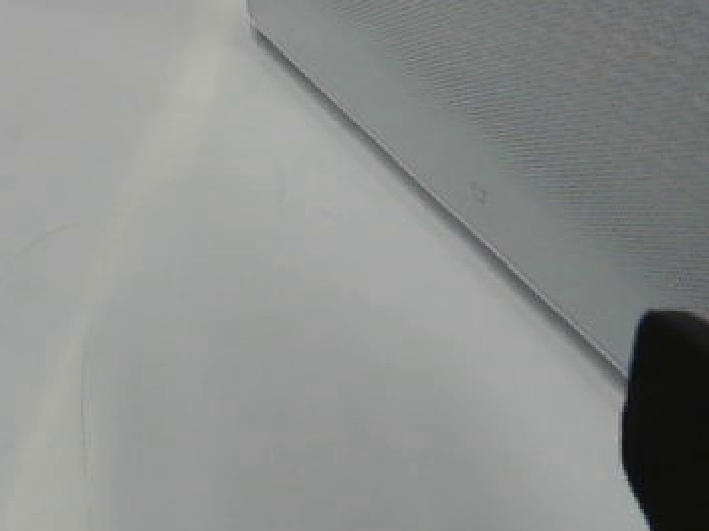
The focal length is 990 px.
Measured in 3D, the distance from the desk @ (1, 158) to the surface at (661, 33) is 31.1cm.
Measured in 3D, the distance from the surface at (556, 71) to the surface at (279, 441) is 17.3cm.
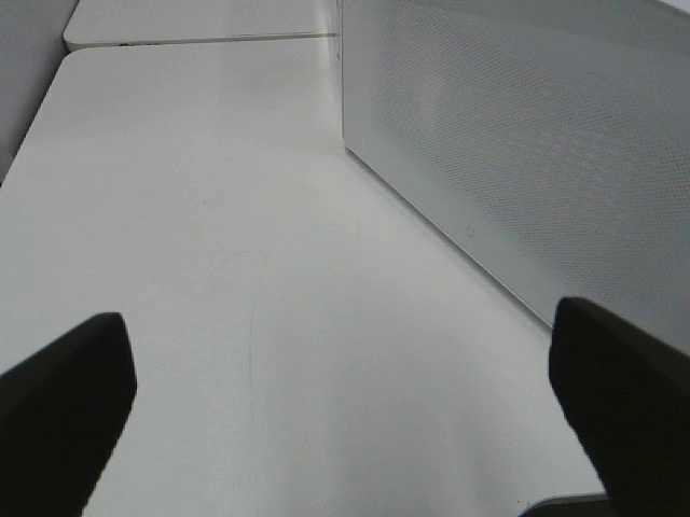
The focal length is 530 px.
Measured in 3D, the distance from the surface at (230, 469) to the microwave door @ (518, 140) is 28.2cm.
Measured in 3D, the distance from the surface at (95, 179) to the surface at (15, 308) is 15.3cm.
